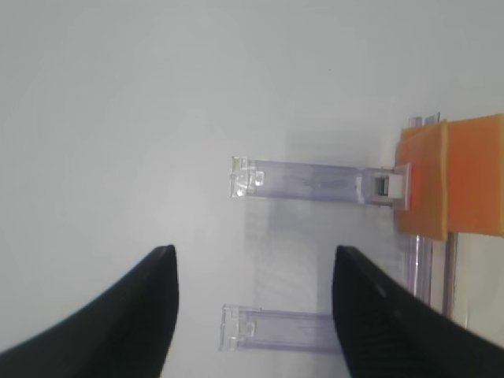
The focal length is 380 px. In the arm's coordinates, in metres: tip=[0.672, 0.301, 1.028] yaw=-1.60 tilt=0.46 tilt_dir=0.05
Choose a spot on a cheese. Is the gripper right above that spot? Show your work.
Cheese: pixel (465, 178)
Going straight down, the gripper lands at: (260, 222)
Offset right in the picture ≈ 0.159 m
Offset up in the picture ≈ 0.037 m
Picture right, in the arm's axes = (cos(yaw), sin(yaw)) = (cos(-1.60), sin(-1.60)) = (-0.029, -1.000)
Picture up, in the arm's axes = (-sin(yaw), cos(yaw)) = (1.000, -0.029)
Move = offset right × picture right + offset up × picture up = 0.159 × (-0.029, -1.000) + 0.037 × (1.000, -0.029) = (0.032, -0.160) m
New position = tip + move = (0.672, 0.301) + (0.032, -0.160) = (0.704, 0.141) m
Distance to move = √(0.032² + (-0.160)²) = 0.163 m
Lined up (within 0.02 m)? 0.163 ≥ 0.02, so no
